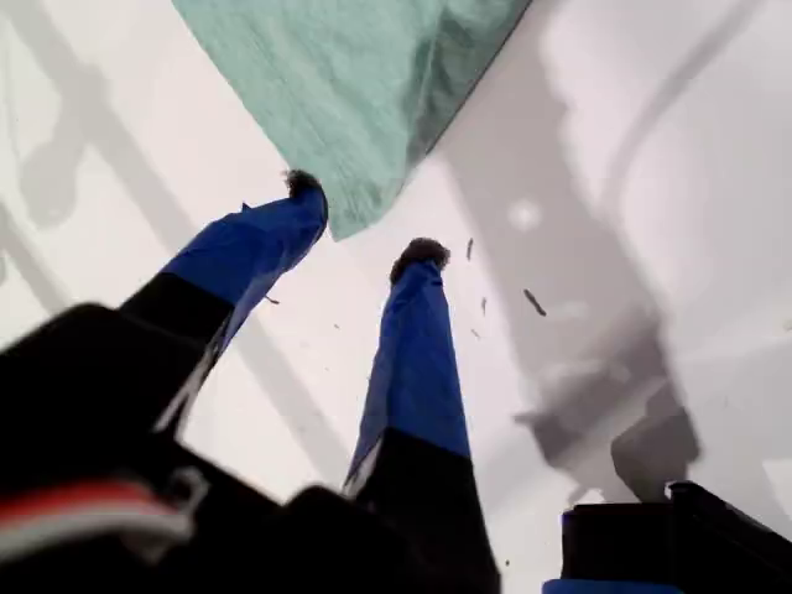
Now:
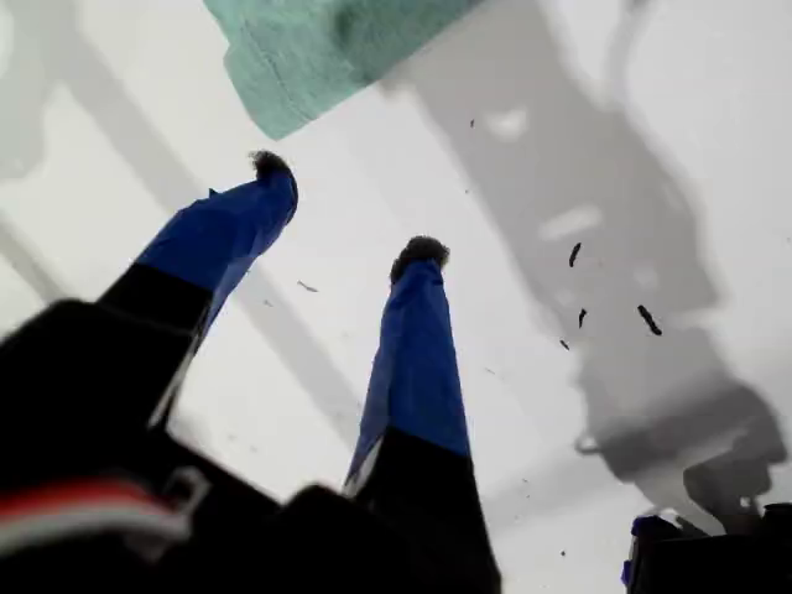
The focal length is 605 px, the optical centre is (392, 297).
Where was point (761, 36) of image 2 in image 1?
[575, 63]
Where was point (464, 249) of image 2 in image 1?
[392, 250]
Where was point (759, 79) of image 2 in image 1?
[580, 95]
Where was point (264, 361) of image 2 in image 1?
[236, 375]
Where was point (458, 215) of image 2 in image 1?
[385, 221]
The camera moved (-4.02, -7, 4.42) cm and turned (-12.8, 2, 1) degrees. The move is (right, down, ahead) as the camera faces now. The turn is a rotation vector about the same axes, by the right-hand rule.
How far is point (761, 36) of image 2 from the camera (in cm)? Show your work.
Match in image 1: (575, 63)
Lens distortion: small
With the camera's turn undone = (575, 63) rotated by (12.8, -2, -1) degrees = (567, -110)
Shift in x = 567 − 761 = -194 px
Pixels from centre = 567 − 392 = 175 px
Depth = (focal length × move right − pixels from centre × move ahead) ÷ shift = (605 × (-4.02) − 175 × 4.42) ÷ (-194) = (-2432.1 − 773.5) ÷ (-194) = -3205.6 ÷ (-194) = 16.5 cm
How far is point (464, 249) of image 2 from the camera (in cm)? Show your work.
Match in image 1: (392, 250)
Lens distortion: small
With the camera's turn undone = (392, 250) rotated by (12.8, -2, -1) degrees = (368, 109)
Shift in y = 109 − 249 = -140 px
Pixels from centre = 109 − 297 = -188 px
Depth = (focal length × move down − pixels from centre × move ahead) ÷ shift = (605 × (-7) − (-188) × 4.42) ÷ (-140) = (-4235 − (-830.96)) ÷ (-140) = -3404.04 ÷ (-140) = 24.3 cm
